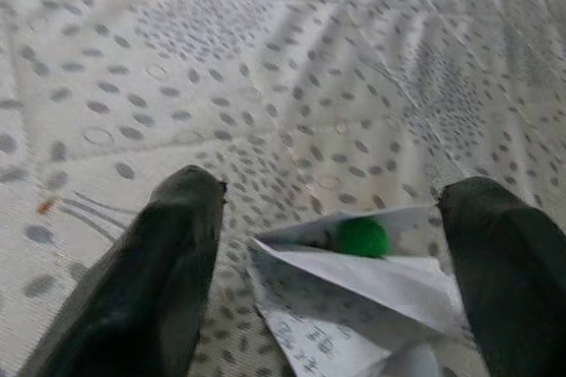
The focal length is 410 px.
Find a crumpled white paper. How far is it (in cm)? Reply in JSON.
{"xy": [354, 287], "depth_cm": 13.4}
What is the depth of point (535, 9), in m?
0.427
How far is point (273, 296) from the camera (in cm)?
14.6
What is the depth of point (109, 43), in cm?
18.5
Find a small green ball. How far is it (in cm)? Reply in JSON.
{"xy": [361, 237], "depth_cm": 15.4}
